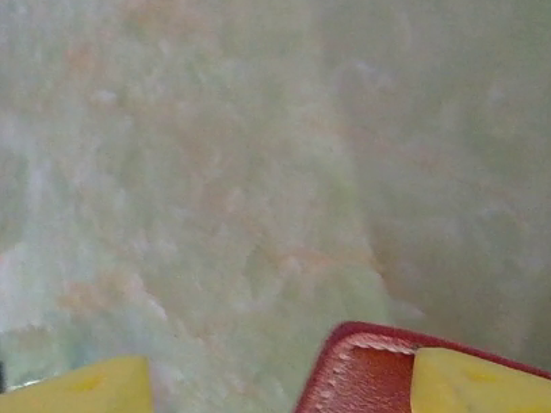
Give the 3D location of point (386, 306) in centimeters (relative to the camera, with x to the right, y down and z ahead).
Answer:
(3.4, 3.0, 16.4)

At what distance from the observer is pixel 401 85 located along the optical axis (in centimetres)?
15.8

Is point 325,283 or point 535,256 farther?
point 325,283

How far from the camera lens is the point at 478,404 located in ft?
0.234

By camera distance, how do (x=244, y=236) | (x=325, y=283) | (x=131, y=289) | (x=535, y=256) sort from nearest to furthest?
1. (x=535, y=256)
2. (x=325, y=283)
3. (x=244, y=236)
4. (x=131, y=289)

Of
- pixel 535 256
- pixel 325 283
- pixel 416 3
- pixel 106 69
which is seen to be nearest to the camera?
pixel 535 256

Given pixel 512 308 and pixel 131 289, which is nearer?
pixel 512 308

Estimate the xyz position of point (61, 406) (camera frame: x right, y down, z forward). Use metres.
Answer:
(-0.029, 0.027, 0.073)

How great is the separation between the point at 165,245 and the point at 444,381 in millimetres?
187

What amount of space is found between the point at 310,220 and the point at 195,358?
0.298ft

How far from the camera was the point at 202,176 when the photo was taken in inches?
9.00

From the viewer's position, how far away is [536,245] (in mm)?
132

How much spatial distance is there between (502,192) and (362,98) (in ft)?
0.177

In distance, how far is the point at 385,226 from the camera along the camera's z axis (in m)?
0.164

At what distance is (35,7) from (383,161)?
0.320m

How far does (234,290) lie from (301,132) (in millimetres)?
71

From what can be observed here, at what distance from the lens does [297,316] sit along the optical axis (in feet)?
0.623

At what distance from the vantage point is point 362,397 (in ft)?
0.327

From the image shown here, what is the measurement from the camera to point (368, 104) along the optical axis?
0.547ft

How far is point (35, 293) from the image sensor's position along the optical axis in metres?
0.364

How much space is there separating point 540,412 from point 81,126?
29.5 centimetres

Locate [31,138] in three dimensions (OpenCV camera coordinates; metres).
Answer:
(-0.174, -0.048, 0.371)
